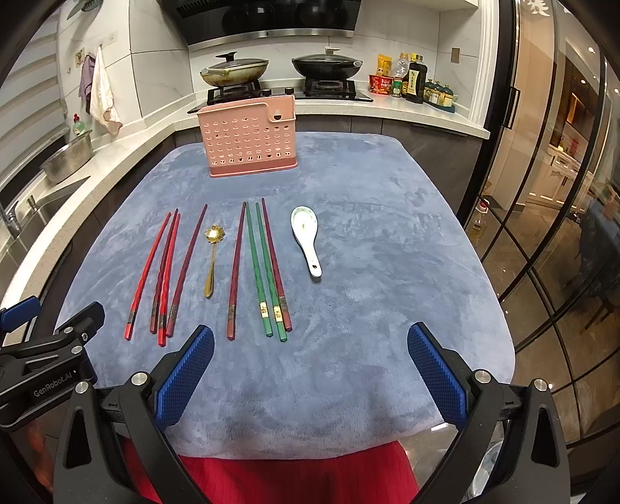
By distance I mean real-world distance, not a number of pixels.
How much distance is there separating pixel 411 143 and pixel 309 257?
819 mm

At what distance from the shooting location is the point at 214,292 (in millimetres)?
269

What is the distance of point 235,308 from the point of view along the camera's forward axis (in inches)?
9.92

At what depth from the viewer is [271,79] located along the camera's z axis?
1.047 m

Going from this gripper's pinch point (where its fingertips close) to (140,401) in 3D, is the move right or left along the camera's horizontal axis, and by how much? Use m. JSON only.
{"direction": "left", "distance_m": 0.057}

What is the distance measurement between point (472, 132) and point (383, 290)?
964 mm

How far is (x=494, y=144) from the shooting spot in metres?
0.787

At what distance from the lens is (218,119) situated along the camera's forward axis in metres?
0.360

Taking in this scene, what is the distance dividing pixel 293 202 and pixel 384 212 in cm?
14.8

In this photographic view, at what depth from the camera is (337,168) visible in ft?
1.523

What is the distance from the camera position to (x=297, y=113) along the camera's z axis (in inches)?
28.59

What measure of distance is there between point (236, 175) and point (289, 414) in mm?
430

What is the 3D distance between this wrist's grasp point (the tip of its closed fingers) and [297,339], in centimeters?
11.3

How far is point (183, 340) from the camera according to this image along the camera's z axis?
227 millimetres

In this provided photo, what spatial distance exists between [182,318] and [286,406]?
6.04 inches

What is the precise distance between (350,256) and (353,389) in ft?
0.541

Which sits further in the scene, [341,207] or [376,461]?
[341,207]

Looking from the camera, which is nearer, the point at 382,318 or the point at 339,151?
the point at 382,318

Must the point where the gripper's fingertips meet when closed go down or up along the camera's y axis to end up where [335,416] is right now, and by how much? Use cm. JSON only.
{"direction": "down", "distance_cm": 10.0}

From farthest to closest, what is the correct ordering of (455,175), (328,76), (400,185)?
(455,175) → (328,76) → (400,185)

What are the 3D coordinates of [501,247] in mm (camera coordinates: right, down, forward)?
(1511, -106, 1471)

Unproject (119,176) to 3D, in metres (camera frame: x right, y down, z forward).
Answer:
(-0.508, -0.222, 0.456)

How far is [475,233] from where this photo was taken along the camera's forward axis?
1256 millimetres

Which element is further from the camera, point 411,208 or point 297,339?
point 411,208

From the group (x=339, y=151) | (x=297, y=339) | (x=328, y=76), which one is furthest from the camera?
(x=328, y=76)

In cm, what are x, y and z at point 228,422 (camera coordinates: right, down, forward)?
(-7.6, 14.6, 17.2)

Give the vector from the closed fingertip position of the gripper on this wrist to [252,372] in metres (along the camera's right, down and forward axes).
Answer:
(-0.058, 0.070, 0.078)
